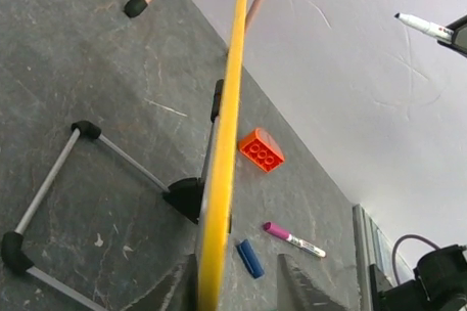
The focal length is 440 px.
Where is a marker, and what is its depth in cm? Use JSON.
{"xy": [432, 30], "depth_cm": 35.7}
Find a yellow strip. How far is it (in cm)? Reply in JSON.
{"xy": [219, 181], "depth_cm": 12.4}
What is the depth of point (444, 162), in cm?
89.6
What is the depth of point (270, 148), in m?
0.605
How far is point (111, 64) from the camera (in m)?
0.453
